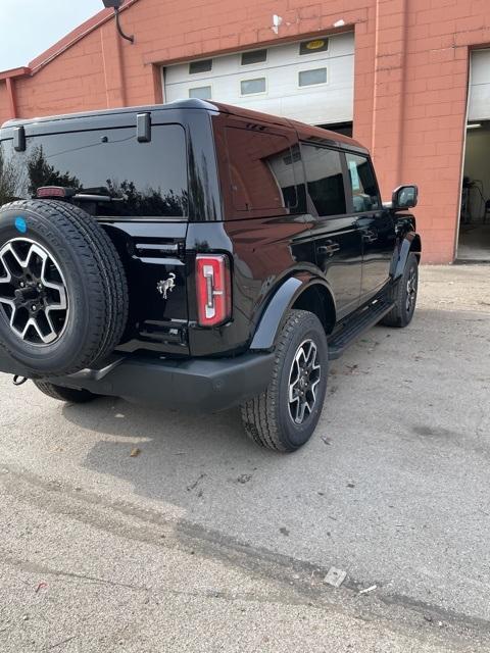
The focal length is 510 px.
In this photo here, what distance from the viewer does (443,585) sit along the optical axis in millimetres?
2066

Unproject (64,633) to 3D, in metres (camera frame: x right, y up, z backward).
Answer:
(-0.67, -1.14, -1.89)

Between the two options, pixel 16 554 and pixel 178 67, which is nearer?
pixel 16 554

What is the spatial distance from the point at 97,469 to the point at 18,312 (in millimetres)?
1084

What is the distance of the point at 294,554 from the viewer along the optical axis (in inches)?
89.5

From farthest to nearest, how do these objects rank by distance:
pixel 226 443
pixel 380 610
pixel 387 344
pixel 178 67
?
pixel 178 67 > pixel 387 344 > pixel 226 443 > pixel 380 610

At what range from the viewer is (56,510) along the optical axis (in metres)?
2.62

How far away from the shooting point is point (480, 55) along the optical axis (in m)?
8.48

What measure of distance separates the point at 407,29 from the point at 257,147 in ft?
24.6

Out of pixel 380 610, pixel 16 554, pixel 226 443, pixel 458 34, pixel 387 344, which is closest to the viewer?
pixel 380 610

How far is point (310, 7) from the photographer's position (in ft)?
29.2

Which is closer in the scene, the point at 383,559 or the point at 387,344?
the point at 383,559

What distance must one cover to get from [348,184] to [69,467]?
2.94 meters

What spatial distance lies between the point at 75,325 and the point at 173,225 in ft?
2.16

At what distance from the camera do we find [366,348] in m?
5.11

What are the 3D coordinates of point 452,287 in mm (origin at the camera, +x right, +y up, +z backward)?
(3190, 604, -7812)

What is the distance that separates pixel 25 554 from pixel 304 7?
9.61 meters

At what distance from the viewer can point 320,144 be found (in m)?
3.62

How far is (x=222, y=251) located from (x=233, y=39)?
345 inches

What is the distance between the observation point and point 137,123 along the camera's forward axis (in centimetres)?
251

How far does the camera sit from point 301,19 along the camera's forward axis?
29.6 ft

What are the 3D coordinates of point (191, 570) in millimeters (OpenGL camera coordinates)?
(-230, -1049, -2184)

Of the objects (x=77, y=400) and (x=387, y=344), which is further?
(x=387, y=344)
